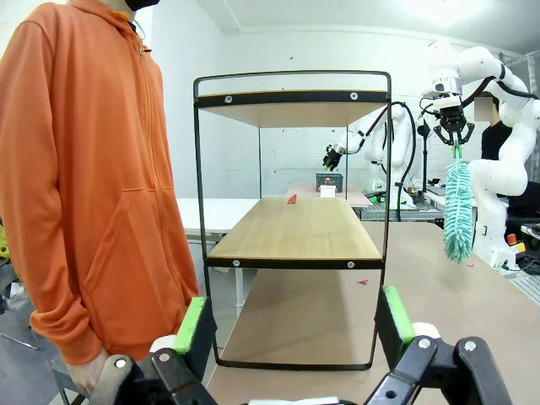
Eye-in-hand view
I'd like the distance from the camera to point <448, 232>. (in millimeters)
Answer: About 544mm from the camera.
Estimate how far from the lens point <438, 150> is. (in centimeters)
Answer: Depth: 330.0cm.
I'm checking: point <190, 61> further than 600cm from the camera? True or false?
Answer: False.
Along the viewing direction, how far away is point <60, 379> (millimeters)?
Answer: 721mm or so.
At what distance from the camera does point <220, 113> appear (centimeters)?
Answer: That's 34.2cm.
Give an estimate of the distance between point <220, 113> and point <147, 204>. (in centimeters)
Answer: It comes to 25.5cm.
